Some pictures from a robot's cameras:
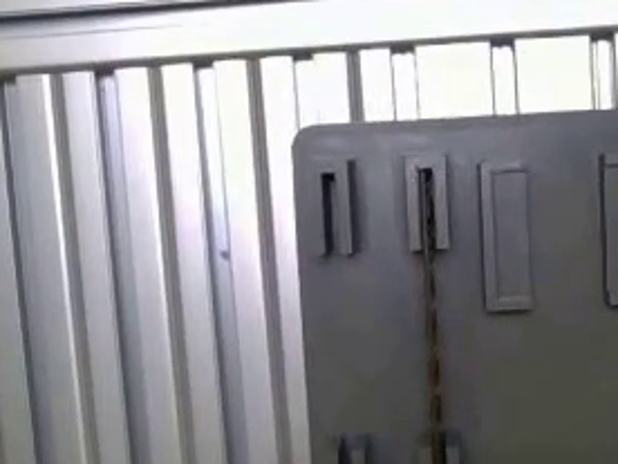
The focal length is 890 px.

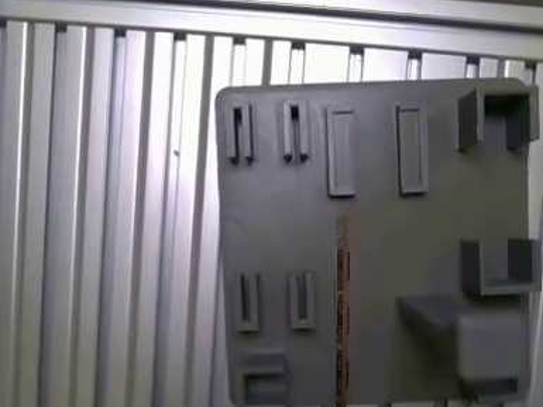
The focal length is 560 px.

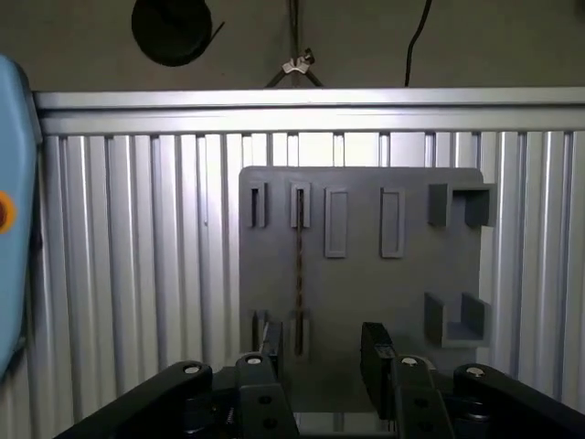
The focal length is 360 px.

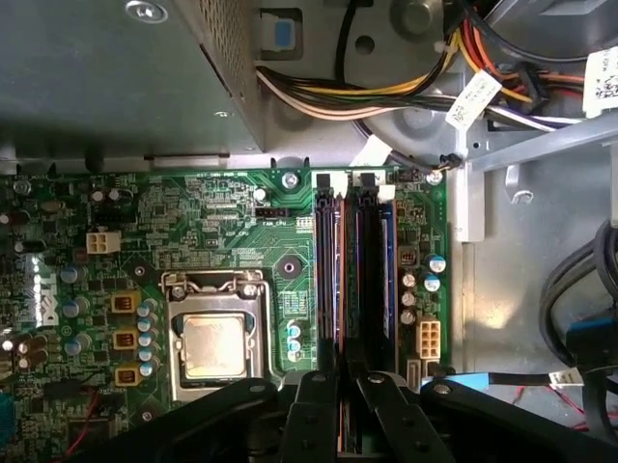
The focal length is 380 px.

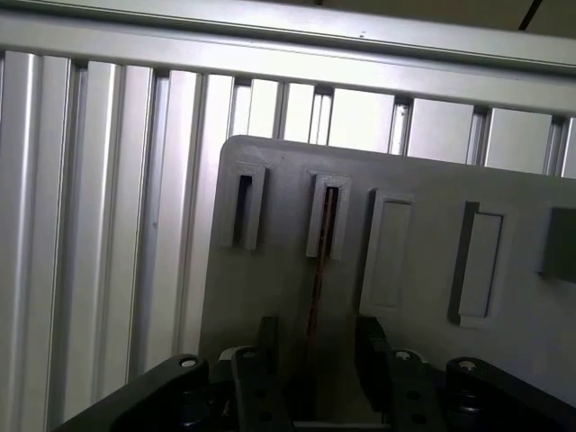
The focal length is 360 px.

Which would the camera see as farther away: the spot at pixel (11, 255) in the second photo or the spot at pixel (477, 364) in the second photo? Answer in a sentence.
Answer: That would be the spot at pixel (11, 255) in the second photo.
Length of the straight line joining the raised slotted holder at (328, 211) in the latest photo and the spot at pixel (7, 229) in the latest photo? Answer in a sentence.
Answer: I'd say 15.7 cm.
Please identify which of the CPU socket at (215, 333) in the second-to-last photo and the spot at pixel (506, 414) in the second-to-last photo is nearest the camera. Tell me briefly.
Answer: Closer: the spot at pixel (506, 414) in the second-to-last photo
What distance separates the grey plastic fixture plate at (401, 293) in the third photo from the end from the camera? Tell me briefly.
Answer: About 31.0 cm from the camera.
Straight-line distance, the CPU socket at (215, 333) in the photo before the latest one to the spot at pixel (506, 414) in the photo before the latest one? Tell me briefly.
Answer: About 13.5 cm.
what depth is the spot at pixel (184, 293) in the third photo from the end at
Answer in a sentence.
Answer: I'd say 31.8 cm.
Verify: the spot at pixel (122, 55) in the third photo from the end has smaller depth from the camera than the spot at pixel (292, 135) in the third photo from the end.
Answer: No.
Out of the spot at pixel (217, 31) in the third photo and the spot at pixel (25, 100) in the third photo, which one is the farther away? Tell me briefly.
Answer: Farther: the spot at pixel (217, 31) in the third photo
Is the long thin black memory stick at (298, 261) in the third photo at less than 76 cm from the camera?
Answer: Yes.
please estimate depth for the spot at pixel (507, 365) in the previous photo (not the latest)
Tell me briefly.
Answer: Roughly 21.4 cm from the viewpoint.
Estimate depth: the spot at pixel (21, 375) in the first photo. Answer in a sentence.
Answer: Its depth is about 37.3 cm.
